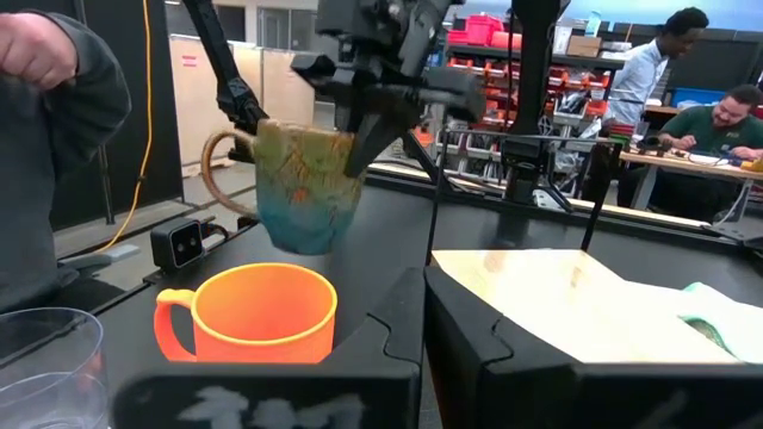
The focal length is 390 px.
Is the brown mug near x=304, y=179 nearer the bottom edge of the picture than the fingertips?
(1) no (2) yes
1
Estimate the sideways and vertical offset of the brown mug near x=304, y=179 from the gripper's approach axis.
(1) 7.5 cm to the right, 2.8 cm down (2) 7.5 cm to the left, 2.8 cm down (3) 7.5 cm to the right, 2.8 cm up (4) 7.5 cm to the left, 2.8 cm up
2
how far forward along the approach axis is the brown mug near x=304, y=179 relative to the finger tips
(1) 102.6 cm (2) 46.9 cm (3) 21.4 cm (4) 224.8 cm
3
